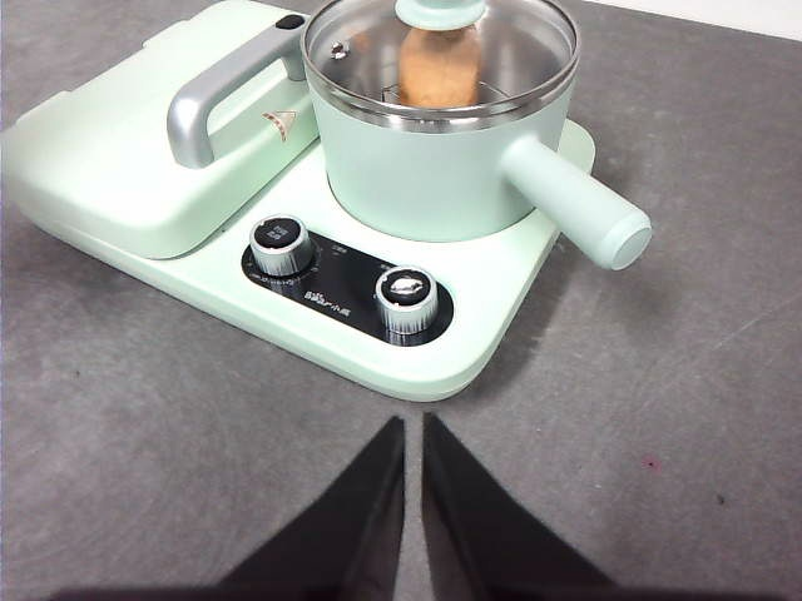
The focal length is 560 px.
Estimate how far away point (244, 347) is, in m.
0.371
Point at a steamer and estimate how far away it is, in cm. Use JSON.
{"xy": [439, 164], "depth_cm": 30.2}
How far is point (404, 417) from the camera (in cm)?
33.6
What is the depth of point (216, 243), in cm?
35.1
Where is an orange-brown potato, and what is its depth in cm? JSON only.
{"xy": [441, 69], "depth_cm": 32.1}
